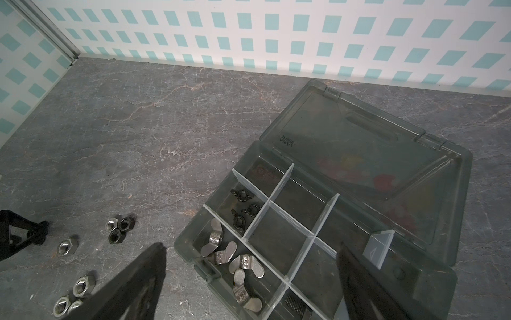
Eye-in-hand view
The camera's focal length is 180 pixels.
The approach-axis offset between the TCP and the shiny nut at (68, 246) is 14.3 cm.
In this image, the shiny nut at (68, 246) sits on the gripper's left.
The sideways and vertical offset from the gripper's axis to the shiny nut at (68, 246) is 31.5 cm to the left and 17.9 cm down.
